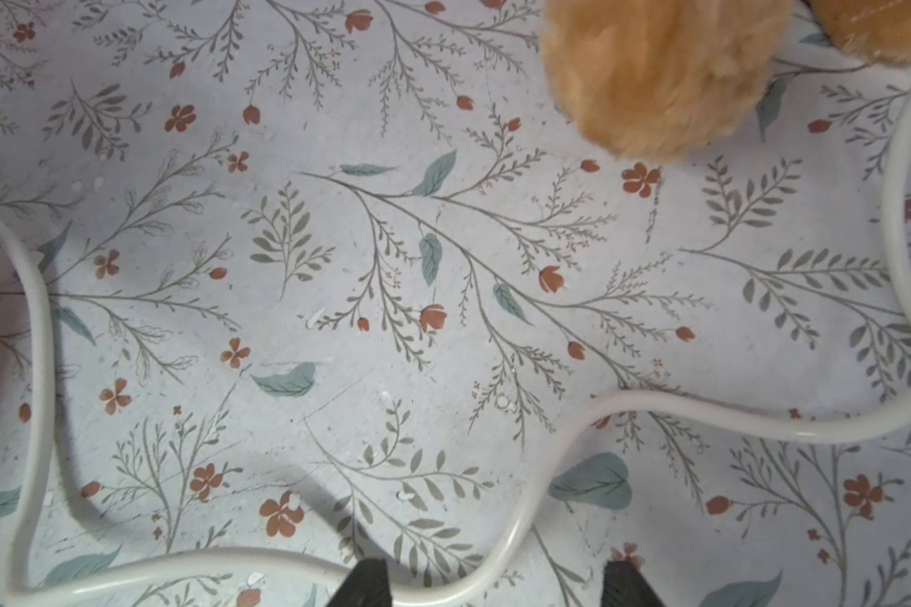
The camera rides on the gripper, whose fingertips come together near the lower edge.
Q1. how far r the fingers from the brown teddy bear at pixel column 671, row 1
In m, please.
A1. approx. 0.130m

